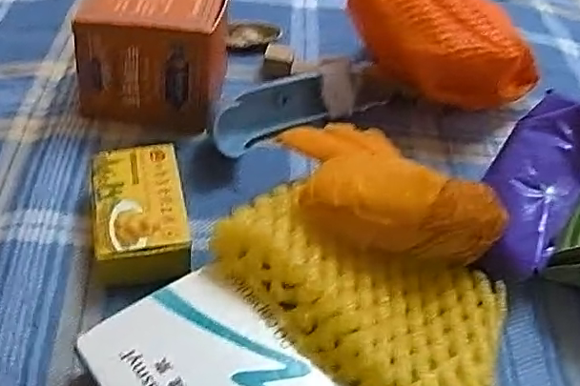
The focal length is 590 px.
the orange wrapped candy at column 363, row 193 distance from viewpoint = 14.5 centimetres
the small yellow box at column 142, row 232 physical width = 2.7 centimetres
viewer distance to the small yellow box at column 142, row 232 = 16.0 centimetres
